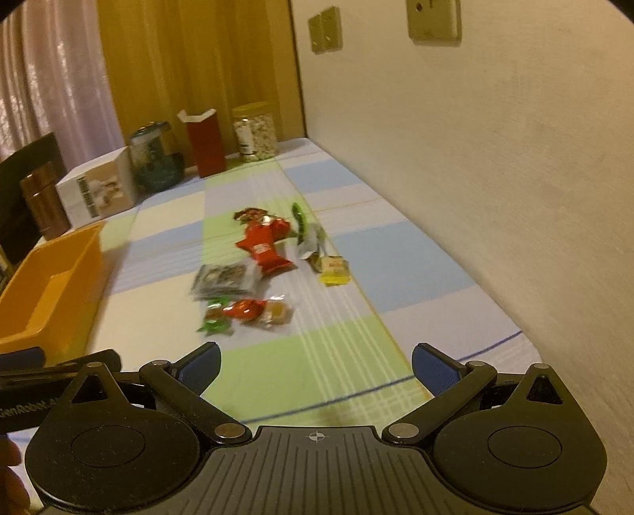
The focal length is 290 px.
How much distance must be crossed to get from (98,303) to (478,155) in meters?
0.509

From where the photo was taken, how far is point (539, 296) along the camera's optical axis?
0.208 meters

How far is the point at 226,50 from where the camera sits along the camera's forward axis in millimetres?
570

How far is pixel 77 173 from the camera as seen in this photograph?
1.657 ft

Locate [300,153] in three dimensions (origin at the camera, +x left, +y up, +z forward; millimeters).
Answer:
(38, 293, 678)

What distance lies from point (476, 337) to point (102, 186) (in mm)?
754

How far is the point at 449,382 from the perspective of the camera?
0.301ft

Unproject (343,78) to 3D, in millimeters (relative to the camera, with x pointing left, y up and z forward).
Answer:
(-50, 358, 455)

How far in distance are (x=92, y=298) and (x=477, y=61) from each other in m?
0.561

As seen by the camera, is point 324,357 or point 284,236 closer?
point 324,357

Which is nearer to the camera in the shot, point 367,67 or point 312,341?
point 312,341

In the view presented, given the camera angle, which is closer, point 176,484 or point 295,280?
point 176,484

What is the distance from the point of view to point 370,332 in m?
0.265

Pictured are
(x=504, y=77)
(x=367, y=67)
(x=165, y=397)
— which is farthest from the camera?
(x=367, y=67)

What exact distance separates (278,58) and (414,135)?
54.1 centimetres

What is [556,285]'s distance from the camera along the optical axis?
18.6 cm

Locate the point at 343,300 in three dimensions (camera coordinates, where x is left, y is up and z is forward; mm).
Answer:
(-28, -27, 301)

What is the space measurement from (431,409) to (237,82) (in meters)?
0.815

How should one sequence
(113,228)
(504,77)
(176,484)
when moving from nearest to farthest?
(176,484) → (504,77) → (113,228)

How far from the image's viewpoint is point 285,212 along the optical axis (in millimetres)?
457

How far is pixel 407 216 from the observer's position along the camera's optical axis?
41.4 cm

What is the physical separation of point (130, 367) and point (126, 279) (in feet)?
0.569

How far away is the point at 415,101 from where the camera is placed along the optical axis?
29.8 cm
